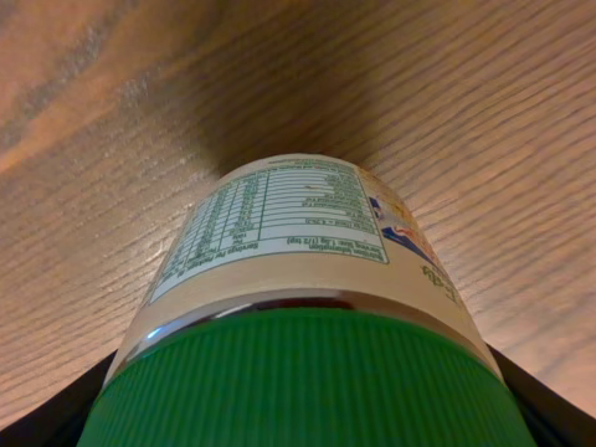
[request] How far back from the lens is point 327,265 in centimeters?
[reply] 6.2cm
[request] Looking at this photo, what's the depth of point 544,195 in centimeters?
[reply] 14.3cm
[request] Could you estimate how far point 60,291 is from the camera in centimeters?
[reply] 15.5cm
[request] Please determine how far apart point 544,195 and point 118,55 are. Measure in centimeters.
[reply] 15.2cm
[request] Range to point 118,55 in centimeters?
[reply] 12.7cm
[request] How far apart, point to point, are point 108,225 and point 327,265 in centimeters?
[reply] 11.1cm
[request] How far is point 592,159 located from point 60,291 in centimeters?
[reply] 20.1cm
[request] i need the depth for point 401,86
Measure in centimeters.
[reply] 13.0cm
